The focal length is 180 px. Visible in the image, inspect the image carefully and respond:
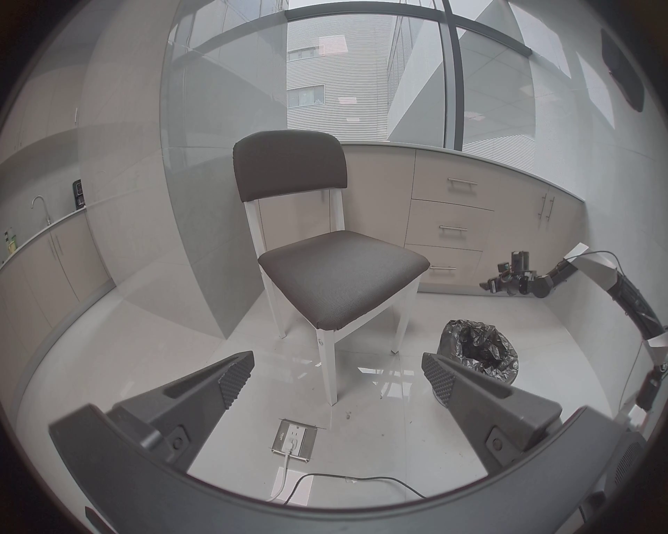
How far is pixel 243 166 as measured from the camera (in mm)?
406

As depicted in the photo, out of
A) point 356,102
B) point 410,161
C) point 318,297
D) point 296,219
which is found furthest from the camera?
point 356,102

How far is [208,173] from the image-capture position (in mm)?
547

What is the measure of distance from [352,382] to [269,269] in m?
0.503

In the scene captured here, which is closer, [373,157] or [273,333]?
[373,157]

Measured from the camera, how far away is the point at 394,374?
0.615 meters

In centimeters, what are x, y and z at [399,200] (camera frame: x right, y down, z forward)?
(29.6, -31.1, 76.6)

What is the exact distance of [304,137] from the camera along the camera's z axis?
0.484 meters

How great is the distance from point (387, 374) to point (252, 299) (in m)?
0.790

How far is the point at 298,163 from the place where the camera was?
50.1 cm

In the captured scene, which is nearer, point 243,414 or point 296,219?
point 243,414

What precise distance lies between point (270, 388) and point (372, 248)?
2.014ft

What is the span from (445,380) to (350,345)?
73.8 cm

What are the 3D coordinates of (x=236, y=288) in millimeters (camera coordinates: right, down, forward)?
(-480, 98, 811)

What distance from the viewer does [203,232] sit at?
1.887ft

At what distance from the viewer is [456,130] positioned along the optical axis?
84.5 cm

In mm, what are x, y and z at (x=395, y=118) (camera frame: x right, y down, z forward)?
(423, -1040, 983)

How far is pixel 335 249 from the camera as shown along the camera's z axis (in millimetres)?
523

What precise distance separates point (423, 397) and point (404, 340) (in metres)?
0.273

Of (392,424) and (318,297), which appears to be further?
(392,424)

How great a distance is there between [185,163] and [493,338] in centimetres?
117.3

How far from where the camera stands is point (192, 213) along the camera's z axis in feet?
1.681

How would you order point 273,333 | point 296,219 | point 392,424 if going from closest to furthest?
point 392,424 < point 273,333 < point 296,219
